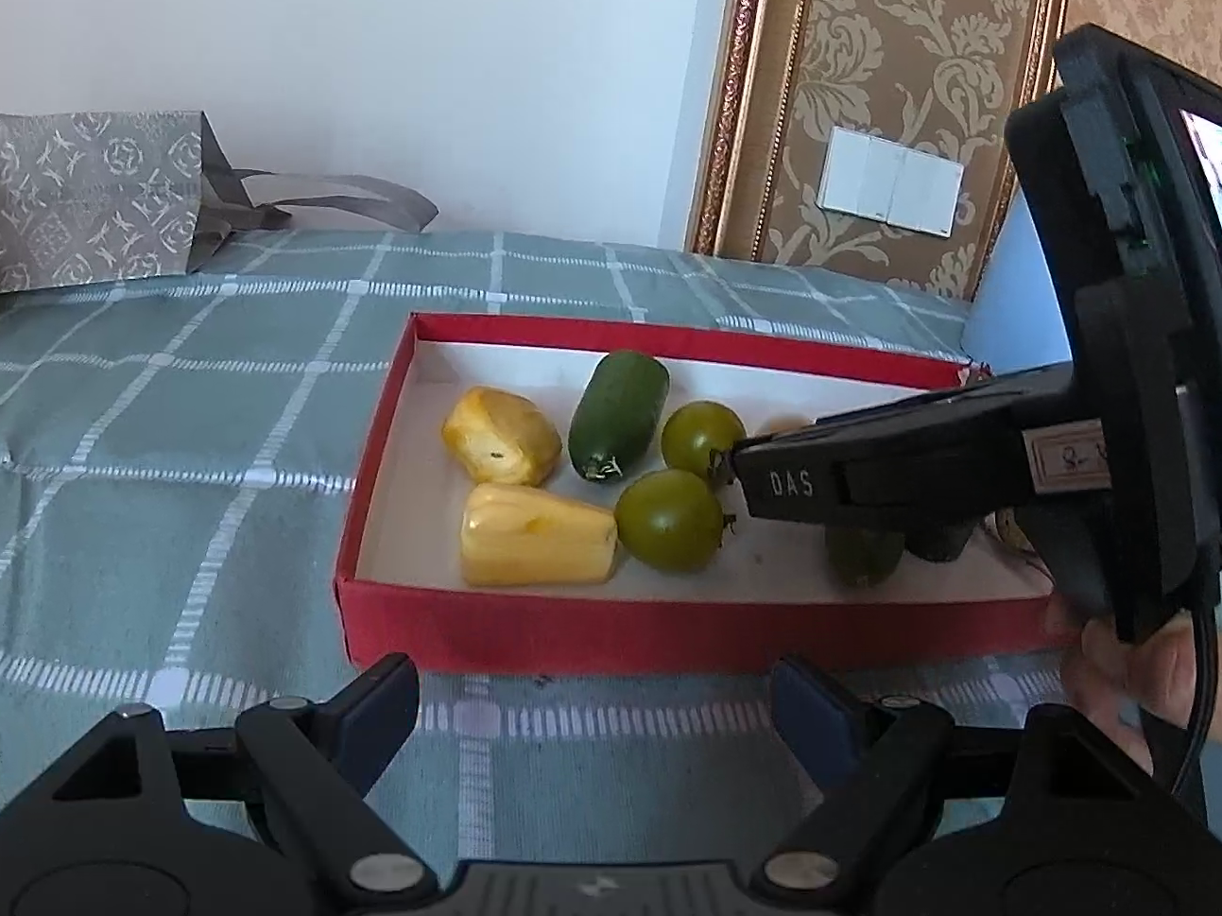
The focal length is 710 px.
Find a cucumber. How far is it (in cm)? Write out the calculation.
Pixel: (619, 415)
Edges: (579, 401), (655, 433)
Span in pixels = sqrt((655 - 579)^2 + (433 - 401)^2) = 82 px
Physical span ≈ 3.3 cm
Depth = focal length * physical span / span in pixels = 710 * 3.3 / 82 = 28.6 cm
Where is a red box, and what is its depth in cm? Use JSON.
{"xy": [680, 623], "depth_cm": 18.4}
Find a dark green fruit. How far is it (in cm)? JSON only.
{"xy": [865, 557], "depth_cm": 24.6}
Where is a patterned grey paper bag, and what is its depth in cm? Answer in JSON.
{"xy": [66, 193], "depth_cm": 35.9}
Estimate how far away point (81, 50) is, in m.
0.511
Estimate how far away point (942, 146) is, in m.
0.644
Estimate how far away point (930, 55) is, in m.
0.584
